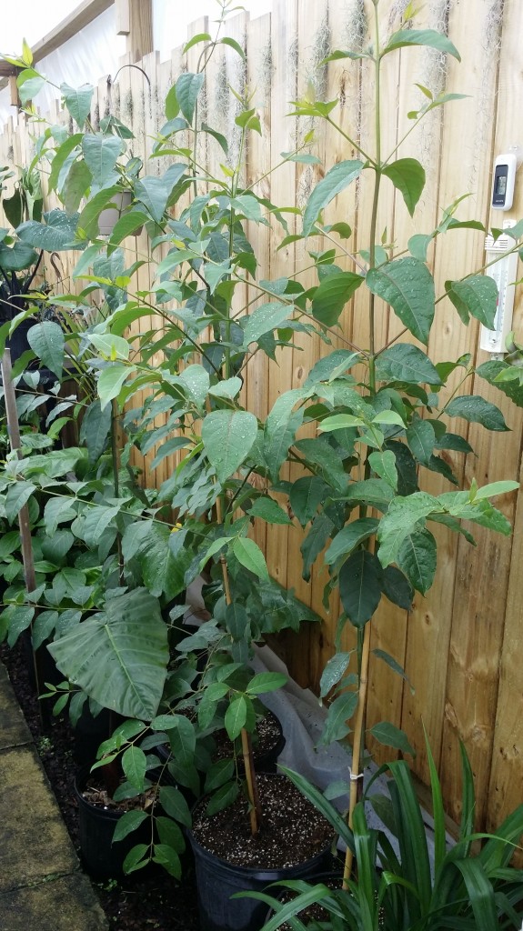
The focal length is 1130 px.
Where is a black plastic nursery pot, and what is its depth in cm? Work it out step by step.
Position in the image: (103, 835)
Opposite edges: (78, 772), (121, 878)
Span in the image = sqrt((121 - 78)^2 + (878 - 772)^2) = 114 px
Actual span ≈ 27.0 cm
Depth = focal length * actual span / span in the image = 1130 * 27.0 / 114 = 267.6 cm
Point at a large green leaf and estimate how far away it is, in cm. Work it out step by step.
Position in the image: (119, 655)
Opposite edges: (113, 710), (125, 592)
Span in the image = sqrt((125 - 113)^2 + (710 - 592)^2) = 119 px
Actual span ≈ 26.9 cm
Depth = focal length * actual span / span in the image = 1130 * 26.9 / 119 = 255.4 cm
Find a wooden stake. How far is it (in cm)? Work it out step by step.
Position in the image: (358, 744)
Opposite edges: (346, 887), (367, 621)
Span in the image = sqrt((367 - 346)^2 + (887 - 621)^2) = 267 px
Actual span ≈ 50.4 cm
Depth = focal length * actual span / span in the image = 1130 * 50.4 / 267 = 213.3 cm
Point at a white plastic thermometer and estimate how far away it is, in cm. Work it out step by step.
Position in the image: (504, 292)
Opposite edges: (497, 354), (506, 222)
Span in the image = sqrt((506 - 497)^2 + (354 - 222)^2) = 132 px
Actual span ≈ 24.7 cm
Depth = focal length * actual span / span in the image = 1130 * 24.7 / 132 = 211.4 cm
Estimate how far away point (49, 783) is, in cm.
308.7
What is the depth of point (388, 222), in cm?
239.3
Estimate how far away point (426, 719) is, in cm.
245.1
